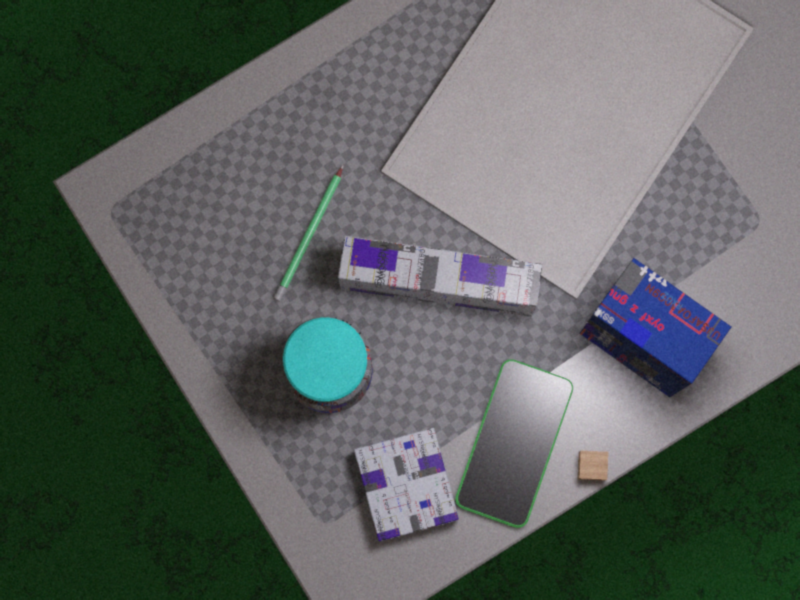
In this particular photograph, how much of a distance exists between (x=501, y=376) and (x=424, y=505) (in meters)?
0.138

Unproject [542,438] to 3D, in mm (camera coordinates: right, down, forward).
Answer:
(128, 125, 1952)

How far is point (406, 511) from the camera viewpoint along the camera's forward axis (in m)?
1.925

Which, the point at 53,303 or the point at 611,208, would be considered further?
the point at 53,303

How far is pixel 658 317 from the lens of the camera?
5.953 ft

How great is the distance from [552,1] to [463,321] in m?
0.309

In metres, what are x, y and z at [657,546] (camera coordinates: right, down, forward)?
(0.325, 0.311, 2.733)

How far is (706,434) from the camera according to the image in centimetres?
275.0

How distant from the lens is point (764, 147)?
1.992 meters

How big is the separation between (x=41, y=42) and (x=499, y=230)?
103.9 centimetres

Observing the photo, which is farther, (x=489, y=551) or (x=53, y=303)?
(x=53, y=303)

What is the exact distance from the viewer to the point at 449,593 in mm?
2727

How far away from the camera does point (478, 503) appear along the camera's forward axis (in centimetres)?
194.5

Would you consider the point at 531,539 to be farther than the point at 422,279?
Yes

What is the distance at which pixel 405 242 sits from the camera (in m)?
1.982

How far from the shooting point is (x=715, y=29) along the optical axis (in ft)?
6.569

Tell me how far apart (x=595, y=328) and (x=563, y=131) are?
0.695 ft
